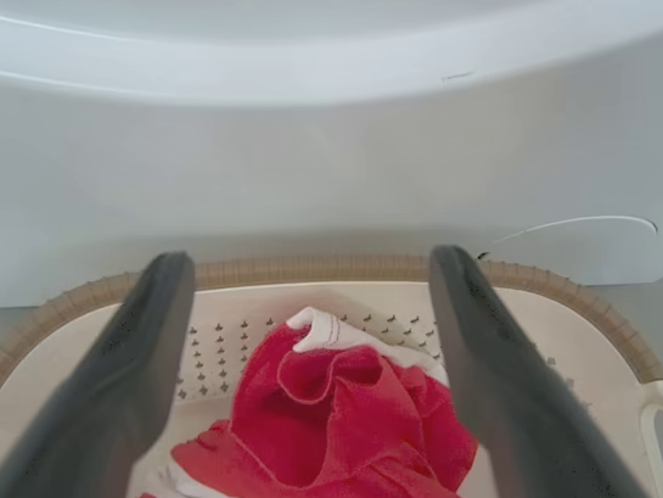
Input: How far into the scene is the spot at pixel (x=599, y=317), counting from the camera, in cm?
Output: 27.6 cm
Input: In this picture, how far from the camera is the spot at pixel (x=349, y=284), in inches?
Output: 10.2 in
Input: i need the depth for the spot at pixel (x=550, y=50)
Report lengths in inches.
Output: 7.2 in
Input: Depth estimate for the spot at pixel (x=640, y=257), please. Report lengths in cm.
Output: 33.0 cm
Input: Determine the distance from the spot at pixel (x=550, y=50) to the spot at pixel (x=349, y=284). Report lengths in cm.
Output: 12.5 cm
